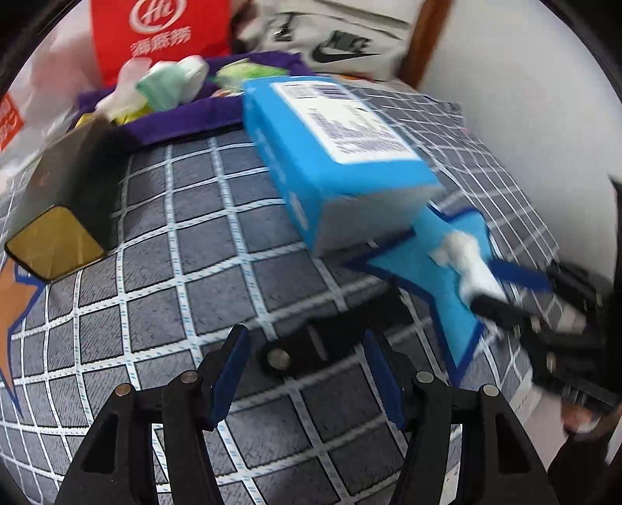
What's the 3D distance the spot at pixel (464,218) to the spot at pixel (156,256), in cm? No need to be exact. Roughly 25 centimetres in a straight line.
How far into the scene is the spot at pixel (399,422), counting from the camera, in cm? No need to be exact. Maybe 6 centimetres.
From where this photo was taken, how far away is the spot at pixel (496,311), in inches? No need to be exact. Looks like 4 inches.
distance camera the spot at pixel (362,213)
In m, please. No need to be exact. I'd estimate 0.12 metres.
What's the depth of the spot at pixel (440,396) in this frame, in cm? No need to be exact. Close to 6 centimetres.
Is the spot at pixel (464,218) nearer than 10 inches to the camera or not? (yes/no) yes
